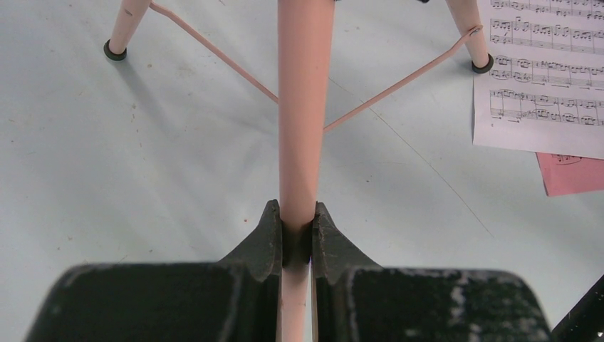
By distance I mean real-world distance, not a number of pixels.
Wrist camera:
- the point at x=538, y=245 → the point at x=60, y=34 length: 0.535m
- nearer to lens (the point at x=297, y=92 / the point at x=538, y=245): the point at x=297, y=92
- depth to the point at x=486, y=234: 0.296m
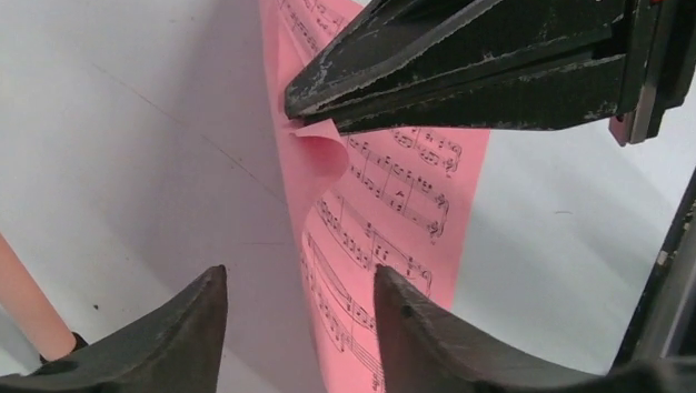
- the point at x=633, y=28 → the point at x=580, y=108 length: 0.022m
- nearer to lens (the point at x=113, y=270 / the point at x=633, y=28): the point at x=633, y=28
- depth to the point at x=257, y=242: 0.257m
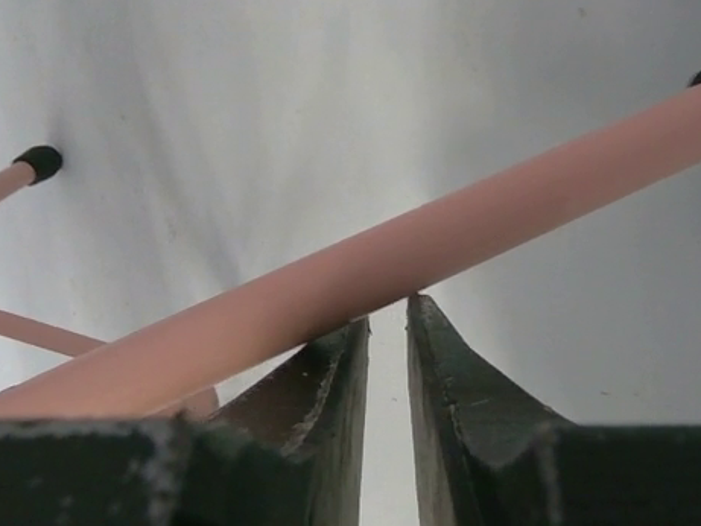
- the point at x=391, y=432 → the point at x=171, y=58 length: 0.181m
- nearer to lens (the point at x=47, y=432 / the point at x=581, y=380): the point at x=47, y=432
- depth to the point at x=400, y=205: 0.206m
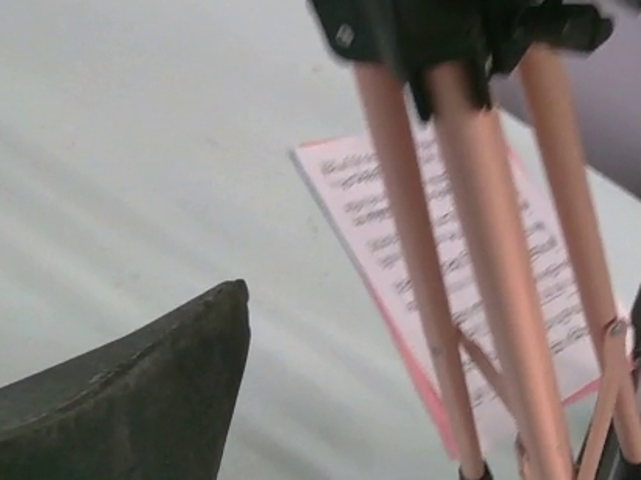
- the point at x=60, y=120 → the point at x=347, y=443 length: 0.335m
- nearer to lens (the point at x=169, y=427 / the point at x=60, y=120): the point at x=169, y=427
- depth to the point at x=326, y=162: 0.600m
